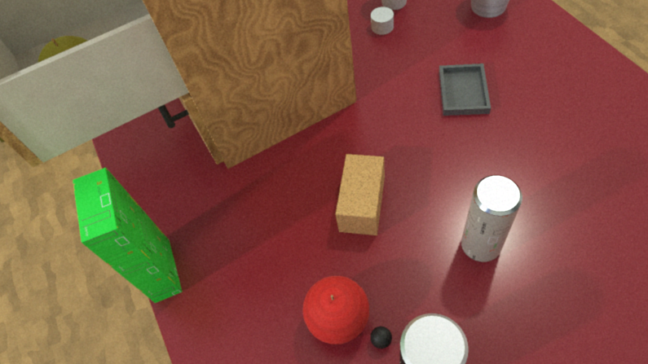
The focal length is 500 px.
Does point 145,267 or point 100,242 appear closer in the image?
point 100,242

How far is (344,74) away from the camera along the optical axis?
0.766m

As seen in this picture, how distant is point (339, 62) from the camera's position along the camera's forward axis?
0.741 m

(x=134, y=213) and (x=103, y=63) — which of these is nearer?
(x=103, y=63)

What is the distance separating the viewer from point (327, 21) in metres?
0.673

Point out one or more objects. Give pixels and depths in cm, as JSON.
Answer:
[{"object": "box", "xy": [360, 195], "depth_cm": 67.1}, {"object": "cap", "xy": [382, 20], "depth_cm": 88.5}, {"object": "tray", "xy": [464, 89], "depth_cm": 81.1}, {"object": "can", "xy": [432, 355], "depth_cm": 48.3}]

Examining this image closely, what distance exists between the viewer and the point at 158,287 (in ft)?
2.133

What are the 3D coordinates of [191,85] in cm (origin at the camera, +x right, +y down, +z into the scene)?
(-16.5, -12.1, 63.6)

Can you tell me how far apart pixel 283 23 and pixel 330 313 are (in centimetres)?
36.0

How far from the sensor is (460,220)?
0.691 meters

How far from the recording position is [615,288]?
0.614 m

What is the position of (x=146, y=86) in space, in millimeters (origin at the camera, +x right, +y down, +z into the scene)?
(-215, -116, 619)

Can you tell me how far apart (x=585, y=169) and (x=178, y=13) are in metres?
0.578

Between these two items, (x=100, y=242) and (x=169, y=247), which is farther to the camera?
(x=169, y=247)

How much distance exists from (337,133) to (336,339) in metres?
0.339

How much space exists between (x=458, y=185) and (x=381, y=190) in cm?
11.3

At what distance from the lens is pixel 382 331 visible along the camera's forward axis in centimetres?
59.6

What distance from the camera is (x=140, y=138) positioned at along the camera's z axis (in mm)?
842
